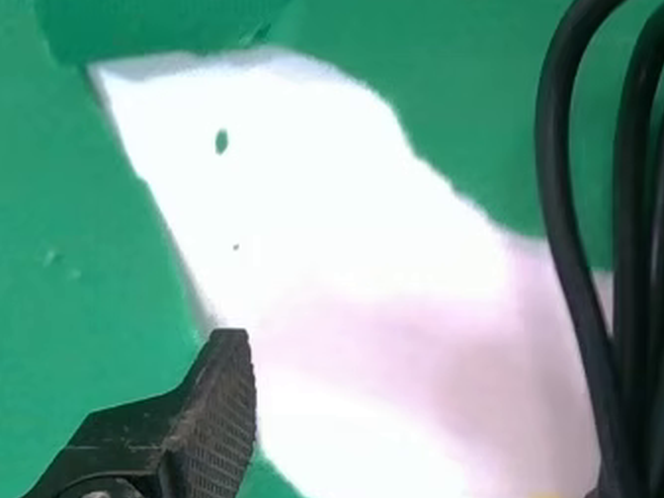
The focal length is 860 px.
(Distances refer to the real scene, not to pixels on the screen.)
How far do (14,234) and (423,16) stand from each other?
0.12 meters

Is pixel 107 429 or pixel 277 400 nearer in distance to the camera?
pixel 107 429

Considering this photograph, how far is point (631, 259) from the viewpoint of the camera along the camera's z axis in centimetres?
14.9

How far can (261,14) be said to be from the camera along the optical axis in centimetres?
19.2

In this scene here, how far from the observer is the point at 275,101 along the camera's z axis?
19.6 centimetres

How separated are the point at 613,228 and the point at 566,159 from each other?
0.02 m

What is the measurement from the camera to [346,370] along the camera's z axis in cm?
19.5

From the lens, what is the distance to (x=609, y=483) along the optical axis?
0.15m

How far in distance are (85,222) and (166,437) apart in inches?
4.16

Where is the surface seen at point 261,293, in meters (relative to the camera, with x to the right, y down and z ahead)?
(-0.015, 0.010, 0.202)

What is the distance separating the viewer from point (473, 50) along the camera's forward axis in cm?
17.6

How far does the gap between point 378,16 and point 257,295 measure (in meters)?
0.07

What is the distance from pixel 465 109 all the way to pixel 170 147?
0.232 feet

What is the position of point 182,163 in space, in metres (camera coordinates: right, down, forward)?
(-0.033, -0.019, 0.208)

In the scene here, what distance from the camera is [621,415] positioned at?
147 mm

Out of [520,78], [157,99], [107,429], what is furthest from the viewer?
[157,99]

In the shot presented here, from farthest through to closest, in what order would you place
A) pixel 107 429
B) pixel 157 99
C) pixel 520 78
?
pixel 157 99
pixel 520 78
pixel 107 429

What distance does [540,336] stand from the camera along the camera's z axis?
177mm

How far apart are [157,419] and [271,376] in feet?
0.24

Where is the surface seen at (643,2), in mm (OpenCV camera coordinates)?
(59, -47, 159)

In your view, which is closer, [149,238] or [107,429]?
[107,429]

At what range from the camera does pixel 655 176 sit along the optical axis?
0.480 ft
